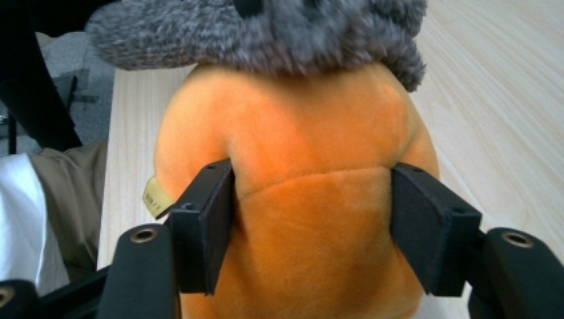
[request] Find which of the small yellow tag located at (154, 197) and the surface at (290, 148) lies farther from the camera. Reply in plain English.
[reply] The small yellow tag located at (154, 197) is more distant.
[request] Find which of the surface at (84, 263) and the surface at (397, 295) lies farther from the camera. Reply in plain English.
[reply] The surface at (84, 263) is more distant.
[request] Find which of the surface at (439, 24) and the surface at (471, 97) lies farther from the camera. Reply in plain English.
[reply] The surface at (439, 24) is more distant.
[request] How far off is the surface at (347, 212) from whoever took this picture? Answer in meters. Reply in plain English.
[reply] 0.083 metres from the camera.
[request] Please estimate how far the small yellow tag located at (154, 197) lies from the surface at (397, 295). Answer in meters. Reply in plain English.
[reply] Somewhere around 0.088 metres.
